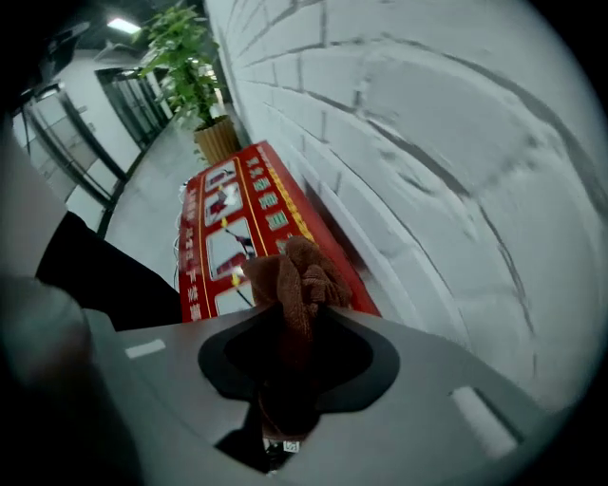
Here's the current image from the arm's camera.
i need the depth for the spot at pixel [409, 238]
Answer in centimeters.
~11.3 centimeters
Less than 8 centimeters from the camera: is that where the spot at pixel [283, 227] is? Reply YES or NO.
NO
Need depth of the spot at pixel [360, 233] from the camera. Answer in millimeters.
~195 millimeters
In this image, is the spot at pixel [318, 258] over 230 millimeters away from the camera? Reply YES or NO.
NO
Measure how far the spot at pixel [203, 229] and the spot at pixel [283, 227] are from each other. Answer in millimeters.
~113 millimeters
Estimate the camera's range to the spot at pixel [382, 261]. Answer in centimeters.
~17.1 centimeters
